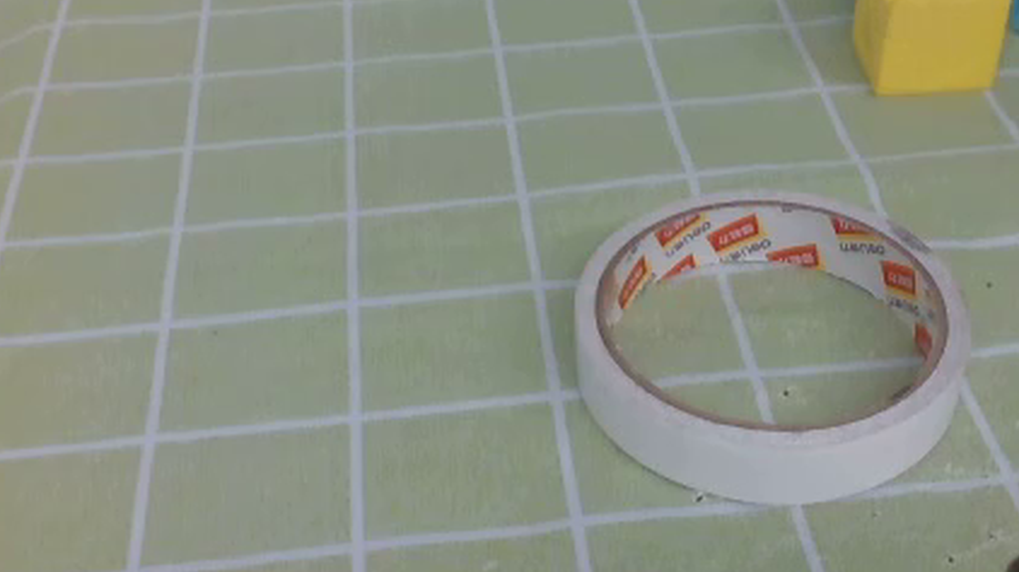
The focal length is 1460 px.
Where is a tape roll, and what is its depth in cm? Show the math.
Location: (725, 457)
Opposite edges: (578, 347), (969, 347)
Apparent size = 969 − 578 = 391 px
Physical size ≈ 9.3 cm
Depth = focal length × physical size / apparent size = 1460 × 9.3 / 391 = 34.7 cm
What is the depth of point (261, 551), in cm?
33.3
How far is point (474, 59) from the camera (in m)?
0.499
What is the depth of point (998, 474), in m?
0.345
